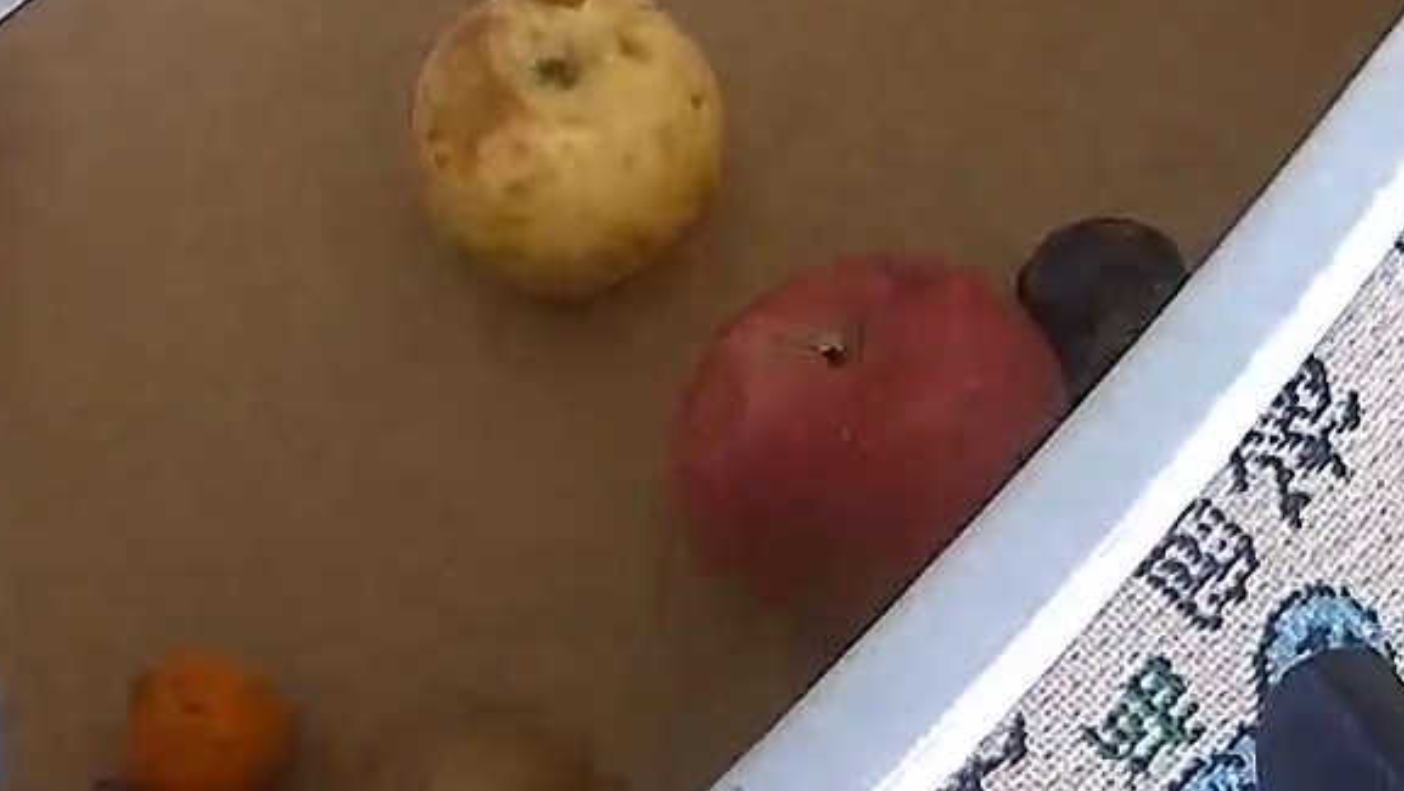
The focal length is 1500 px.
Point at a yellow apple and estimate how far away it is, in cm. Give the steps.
Position in the image: (573, 118)
Edges: (450, 246), (672, 24)
Apparent span = √((672 - 450)² + (246 - 24)²) = 314 px
Actual span ≈ 6.0 cm
Depth = focal length × actual span / apparent span = 1500 × 6.0 / 314 = 28.7 cm
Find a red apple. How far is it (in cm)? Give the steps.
Position in the image: (884, 393)
Edges: (710, 566), (986, 278)
Apparent span = √((986 - 710)² + (566 - 278)²) = 399 px
Actual span ≈ 6.6 cm
Depth = focal length × actual span / apparent span = 1500 × 6.6 / 399 = 24.8 cm
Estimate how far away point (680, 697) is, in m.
0.268
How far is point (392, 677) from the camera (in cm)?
27.6
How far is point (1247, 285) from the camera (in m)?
0.198
